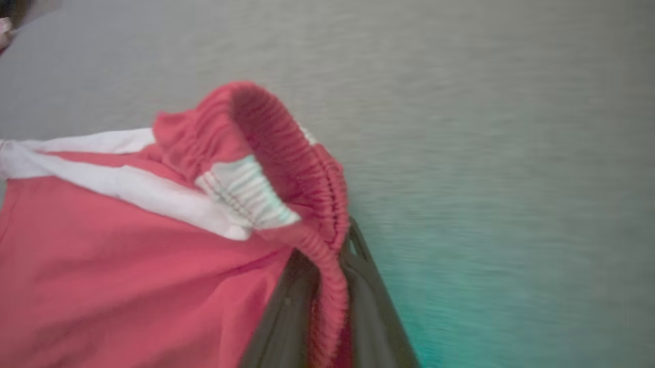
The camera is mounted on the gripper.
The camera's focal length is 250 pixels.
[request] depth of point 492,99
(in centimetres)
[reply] Approximately 11.7 centimetres.
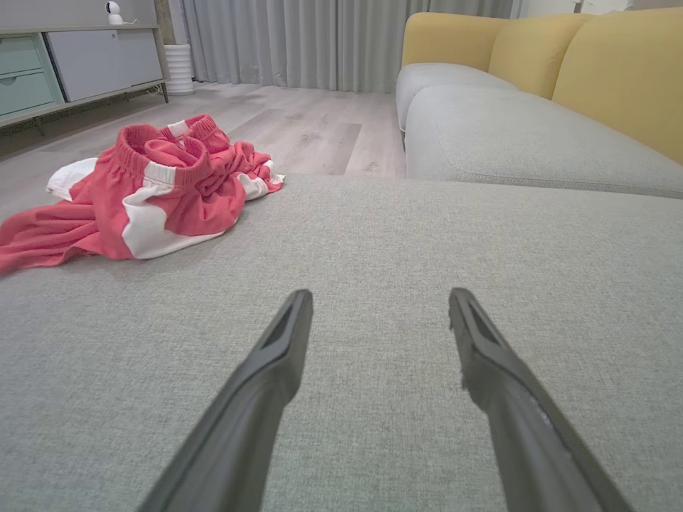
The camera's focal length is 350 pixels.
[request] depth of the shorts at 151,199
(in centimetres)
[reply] Approximately 28.6 centimetres.
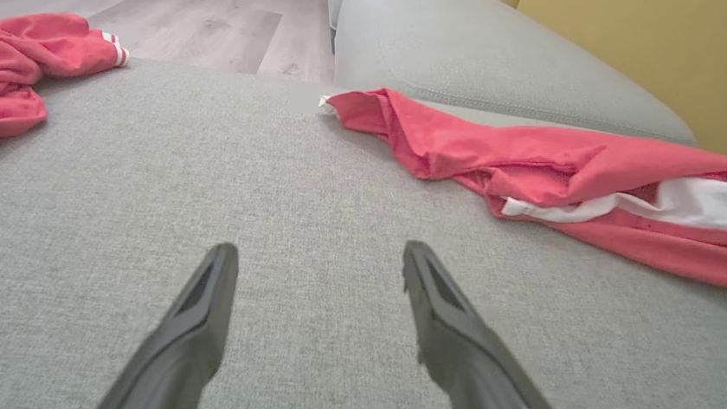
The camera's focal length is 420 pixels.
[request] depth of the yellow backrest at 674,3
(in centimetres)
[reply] Approximately 90.0 centimetres.
